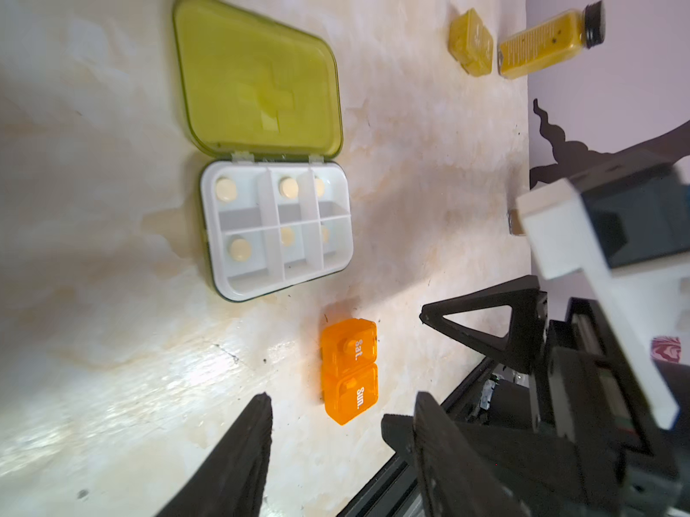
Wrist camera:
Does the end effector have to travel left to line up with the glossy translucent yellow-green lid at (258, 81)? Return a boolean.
true

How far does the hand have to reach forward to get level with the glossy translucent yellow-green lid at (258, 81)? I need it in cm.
I'd say 12.7 centimeters.

